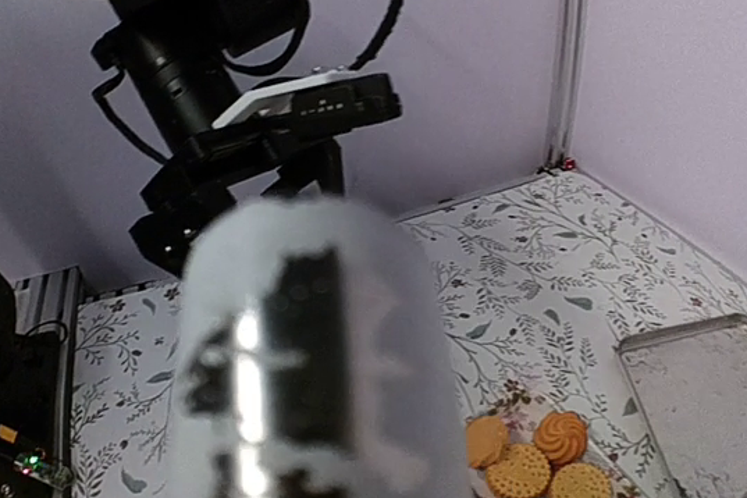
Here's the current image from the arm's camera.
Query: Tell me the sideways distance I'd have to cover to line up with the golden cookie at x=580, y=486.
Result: Looks like 17 centimetres to the right.
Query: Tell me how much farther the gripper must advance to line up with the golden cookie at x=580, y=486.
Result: It's 8 centimetres.
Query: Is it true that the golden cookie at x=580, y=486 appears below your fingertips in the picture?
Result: Yes.
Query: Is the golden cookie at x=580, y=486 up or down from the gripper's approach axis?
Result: Move down.
